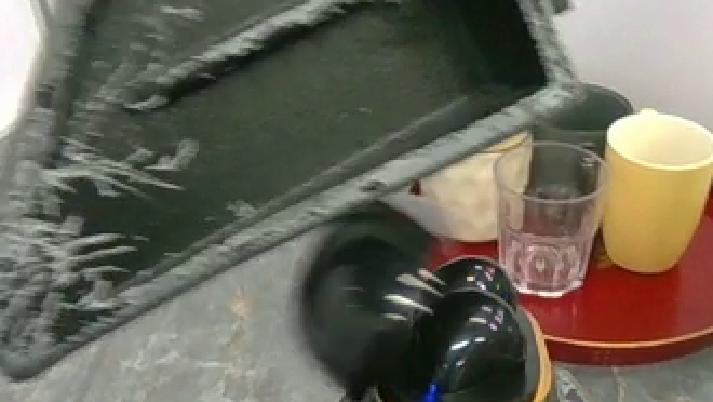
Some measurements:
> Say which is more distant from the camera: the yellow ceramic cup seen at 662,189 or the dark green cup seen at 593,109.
The dark green cup is farther.
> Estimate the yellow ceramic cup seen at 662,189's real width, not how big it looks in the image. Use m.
0.073 m
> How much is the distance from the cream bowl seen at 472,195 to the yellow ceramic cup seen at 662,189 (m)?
It comes to 0.143 m.
